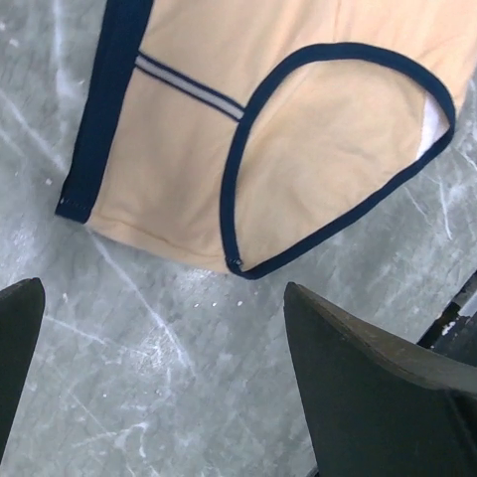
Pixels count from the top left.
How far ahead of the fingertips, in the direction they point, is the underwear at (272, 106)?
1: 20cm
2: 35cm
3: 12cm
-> 3
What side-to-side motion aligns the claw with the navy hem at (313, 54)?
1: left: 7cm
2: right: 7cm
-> 2
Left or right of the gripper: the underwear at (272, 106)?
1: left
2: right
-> 2
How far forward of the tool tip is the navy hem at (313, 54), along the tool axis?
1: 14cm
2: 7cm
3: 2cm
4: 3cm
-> 1
